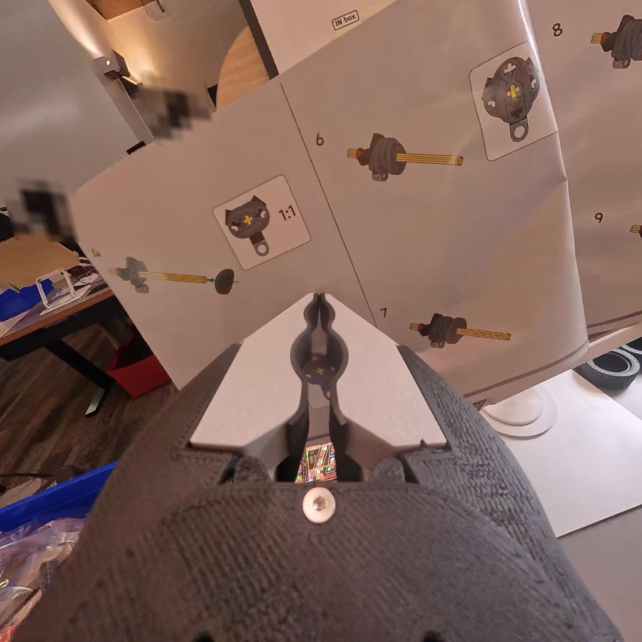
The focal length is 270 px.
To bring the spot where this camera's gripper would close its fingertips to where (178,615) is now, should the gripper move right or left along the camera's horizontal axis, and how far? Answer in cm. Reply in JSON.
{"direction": "left", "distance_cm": 2.0}

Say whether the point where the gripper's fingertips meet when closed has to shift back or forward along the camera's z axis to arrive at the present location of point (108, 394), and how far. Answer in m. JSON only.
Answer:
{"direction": "forward", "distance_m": 1.765}

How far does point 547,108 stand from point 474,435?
0.481ft

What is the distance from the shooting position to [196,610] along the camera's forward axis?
0.039m

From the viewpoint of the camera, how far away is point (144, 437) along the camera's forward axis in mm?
65

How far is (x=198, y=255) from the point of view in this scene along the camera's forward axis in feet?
0.465

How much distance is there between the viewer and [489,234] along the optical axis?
134 millimetres

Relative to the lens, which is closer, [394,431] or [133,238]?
[394,431]

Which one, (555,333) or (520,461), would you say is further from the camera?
(520,461)

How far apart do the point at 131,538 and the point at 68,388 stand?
2.934 meters

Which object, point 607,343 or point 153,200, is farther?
point 607,343

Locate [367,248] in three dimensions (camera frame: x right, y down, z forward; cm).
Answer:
(2.4, -3.7, 13.7)

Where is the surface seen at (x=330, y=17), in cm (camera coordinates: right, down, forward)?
(0.4, -14.0, 12.4)

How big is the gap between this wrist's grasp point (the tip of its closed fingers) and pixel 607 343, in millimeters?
174

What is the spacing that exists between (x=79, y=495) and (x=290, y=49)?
45.2cm

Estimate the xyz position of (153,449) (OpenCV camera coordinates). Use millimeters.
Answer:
(-39, 30, 63)

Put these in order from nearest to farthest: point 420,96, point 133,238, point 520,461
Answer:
point 420,96
point 133,238
point 520,461

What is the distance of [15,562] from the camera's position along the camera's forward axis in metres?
0.240

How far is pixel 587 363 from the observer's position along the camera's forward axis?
292 millimetres

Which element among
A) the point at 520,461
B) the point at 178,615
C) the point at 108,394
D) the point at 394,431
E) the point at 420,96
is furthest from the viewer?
the point at 108,394

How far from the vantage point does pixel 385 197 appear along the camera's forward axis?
12.9cm

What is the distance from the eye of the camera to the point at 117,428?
5.286 ft

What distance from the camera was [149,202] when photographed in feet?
0.440

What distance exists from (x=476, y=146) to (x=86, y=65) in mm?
4676

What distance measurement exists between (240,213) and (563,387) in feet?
1.226

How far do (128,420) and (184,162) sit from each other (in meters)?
1.973

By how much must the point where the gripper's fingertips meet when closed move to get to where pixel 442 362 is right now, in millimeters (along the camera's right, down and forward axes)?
(69, 38, 0)
